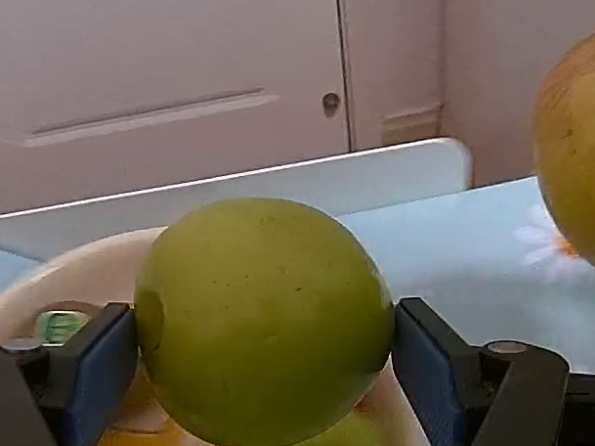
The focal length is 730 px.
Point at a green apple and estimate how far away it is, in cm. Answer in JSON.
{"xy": [262, 310], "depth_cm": 12.7}
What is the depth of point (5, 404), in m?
0.09
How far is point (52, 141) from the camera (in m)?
1.40
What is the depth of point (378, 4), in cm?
129.9
